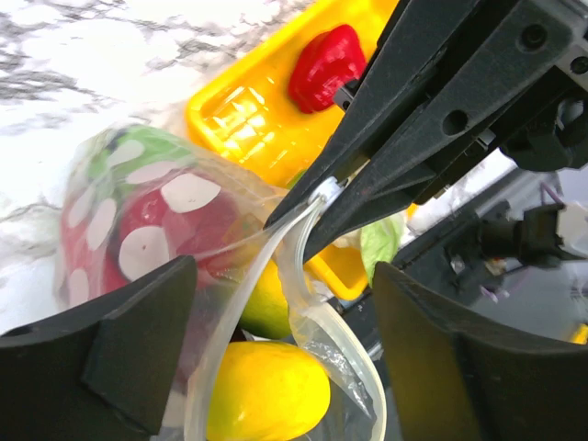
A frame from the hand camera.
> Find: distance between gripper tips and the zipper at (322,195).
0.04 meters.
